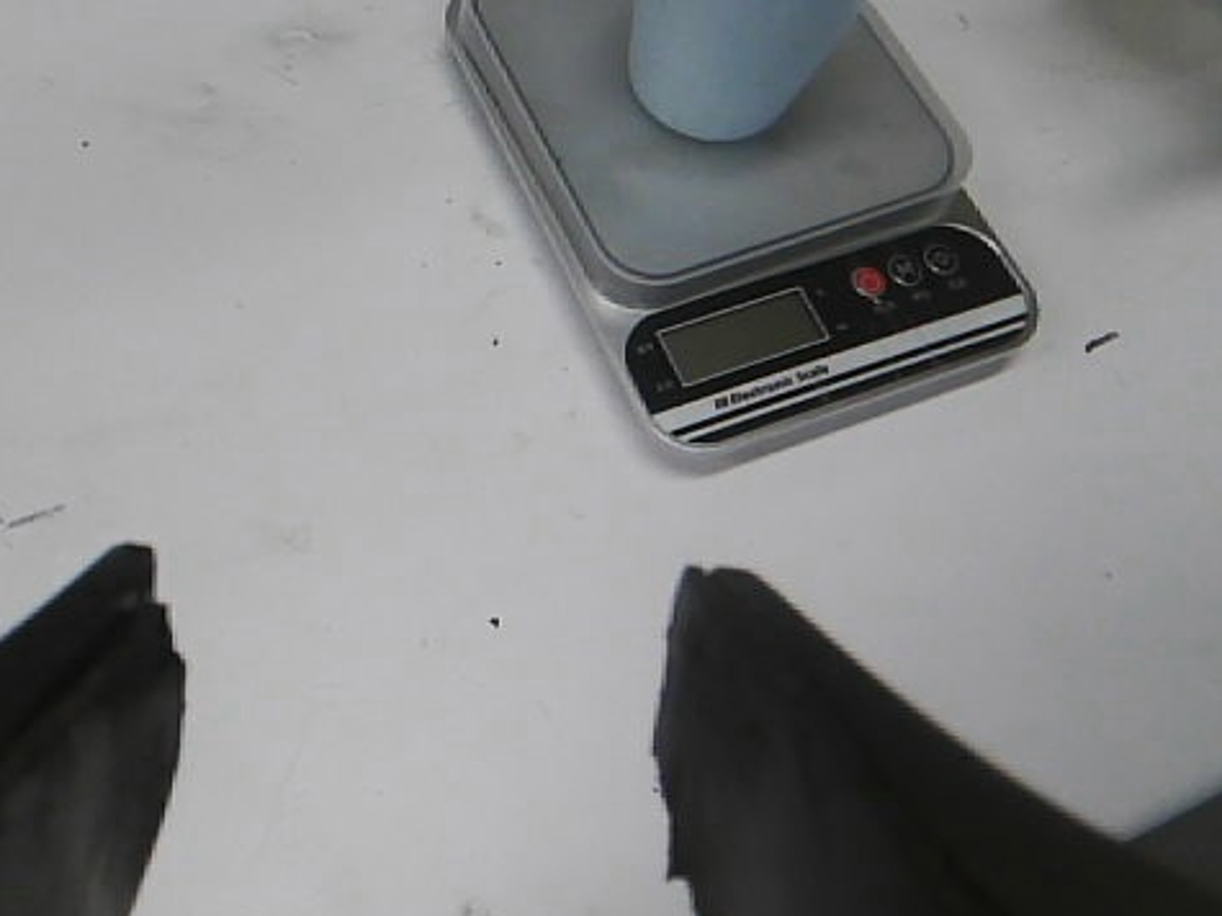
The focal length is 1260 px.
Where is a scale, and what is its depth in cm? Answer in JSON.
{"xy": [780, 284], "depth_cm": 42.1}
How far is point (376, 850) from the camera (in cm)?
34.7
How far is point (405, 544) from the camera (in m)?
0.390
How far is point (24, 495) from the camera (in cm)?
38.8
